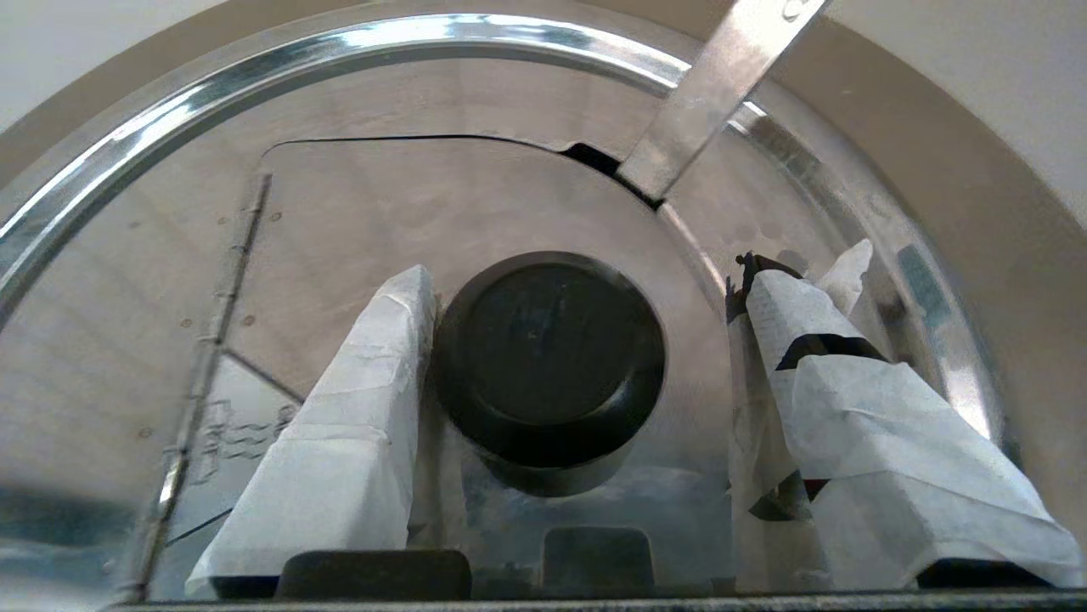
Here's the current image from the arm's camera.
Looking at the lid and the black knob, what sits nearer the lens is the black knob.
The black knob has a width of 44 mm.
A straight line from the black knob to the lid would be 90 mm long.
